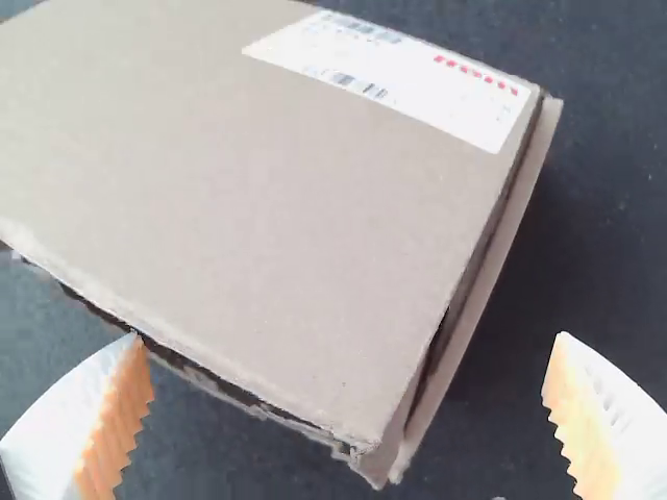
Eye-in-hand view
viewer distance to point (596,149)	23.0 cm.
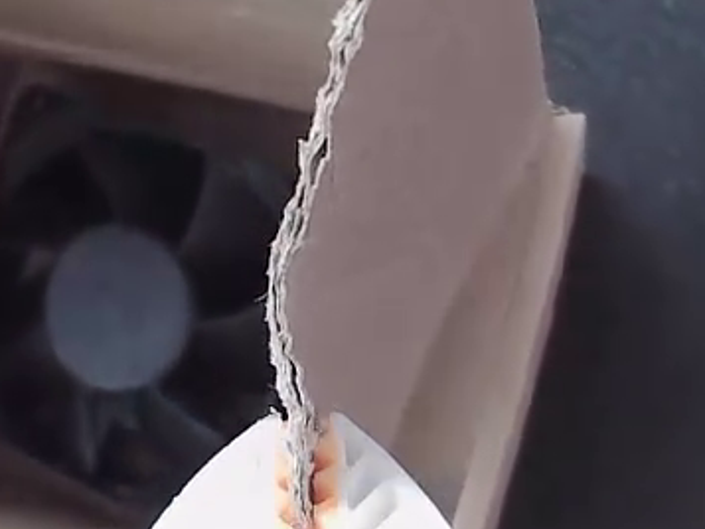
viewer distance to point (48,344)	28.7 cm.
